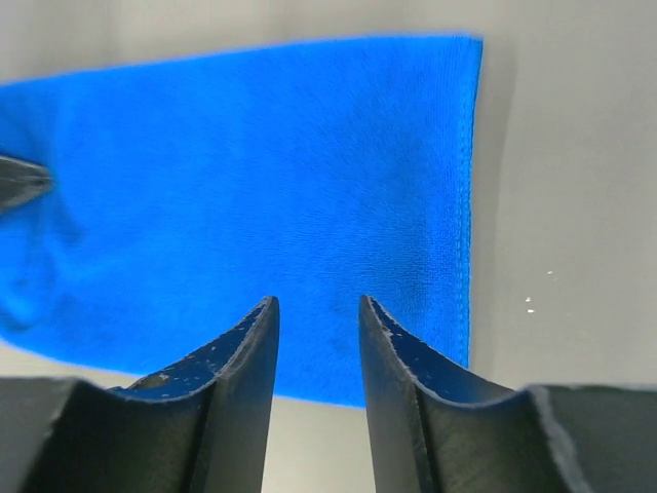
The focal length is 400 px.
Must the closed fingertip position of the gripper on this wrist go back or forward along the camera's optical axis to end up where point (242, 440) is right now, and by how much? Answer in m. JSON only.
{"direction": "back", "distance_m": 0.069}

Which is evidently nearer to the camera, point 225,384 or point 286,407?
point 225,384

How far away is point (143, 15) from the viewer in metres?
0.223

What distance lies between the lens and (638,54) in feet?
0.528

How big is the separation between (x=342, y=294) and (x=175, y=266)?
0.093 m

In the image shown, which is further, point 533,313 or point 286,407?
point 286,407

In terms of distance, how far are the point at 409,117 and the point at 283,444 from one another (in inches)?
7.16

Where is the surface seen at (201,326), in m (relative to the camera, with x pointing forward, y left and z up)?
(0.214, 0.068, -0.041)

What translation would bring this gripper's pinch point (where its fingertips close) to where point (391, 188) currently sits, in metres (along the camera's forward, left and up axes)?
(0.033, -0.032, 0.048)

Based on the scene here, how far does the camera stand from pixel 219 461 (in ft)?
0.207

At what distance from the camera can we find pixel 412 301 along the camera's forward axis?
0.182 meters

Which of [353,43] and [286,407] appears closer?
[353,43]

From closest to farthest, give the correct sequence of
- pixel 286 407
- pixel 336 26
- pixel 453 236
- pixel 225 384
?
pixel 225 384 < pixel 453 236 < pixel 336 26 < pixel 286 407

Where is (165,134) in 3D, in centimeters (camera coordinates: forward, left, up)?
(20.9, 8.5, 6.0)

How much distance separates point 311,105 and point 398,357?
0.135 m

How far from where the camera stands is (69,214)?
0.763ft

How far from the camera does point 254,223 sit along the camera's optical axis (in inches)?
8.03

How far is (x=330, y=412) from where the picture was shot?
0.212 metres

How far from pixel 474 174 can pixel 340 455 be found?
15.9 centimetres

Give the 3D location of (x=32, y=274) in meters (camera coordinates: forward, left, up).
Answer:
(0.249, 0.185, -0.016)

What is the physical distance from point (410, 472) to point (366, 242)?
0.129 meters

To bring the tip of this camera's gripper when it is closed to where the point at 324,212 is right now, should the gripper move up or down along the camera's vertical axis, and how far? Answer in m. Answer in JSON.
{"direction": "up", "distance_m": 0.038}

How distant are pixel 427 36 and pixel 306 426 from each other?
19.9cm

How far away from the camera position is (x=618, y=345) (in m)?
0.173

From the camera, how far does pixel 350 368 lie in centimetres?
19.6

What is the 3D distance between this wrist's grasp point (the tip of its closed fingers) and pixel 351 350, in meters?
0.057

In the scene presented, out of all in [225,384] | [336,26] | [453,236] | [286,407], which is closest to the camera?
[225,384]
